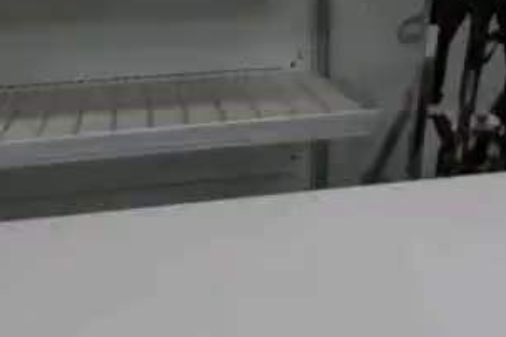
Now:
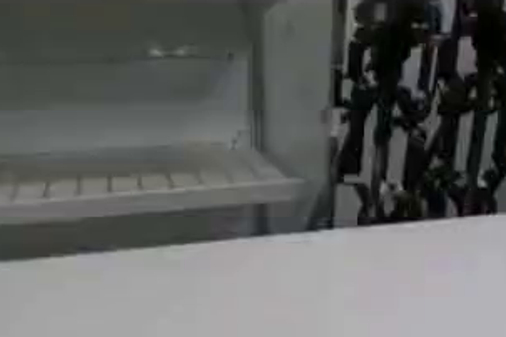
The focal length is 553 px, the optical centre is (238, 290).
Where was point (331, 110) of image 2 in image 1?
[420, 27]
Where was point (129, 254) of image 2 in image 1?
[176, 213]
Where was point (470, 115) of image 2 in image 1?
out of view
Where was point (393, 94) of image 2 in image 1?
[492, 3]
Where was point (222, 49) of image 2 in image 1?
out of view
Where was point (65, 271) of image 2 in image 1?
[92, 237]
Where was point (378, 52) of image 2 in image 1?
out of view
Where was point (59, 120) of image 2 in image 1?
[91, 42]
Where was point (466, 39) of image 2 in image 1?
out of view
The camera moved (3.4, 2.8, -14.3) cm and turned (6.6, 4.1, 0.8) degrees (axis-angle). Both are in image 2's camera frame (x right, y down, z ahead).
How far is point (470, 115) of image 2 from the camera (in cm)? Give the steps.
Same point in image 1: out of view, so can't triangulate
Estimated depth ≈ 129.6 cm
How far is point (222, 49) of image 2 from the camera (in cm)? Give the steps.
Same point in image 1: out of view, so can't triangulate
Estimated depth ≈ 128.8 cm
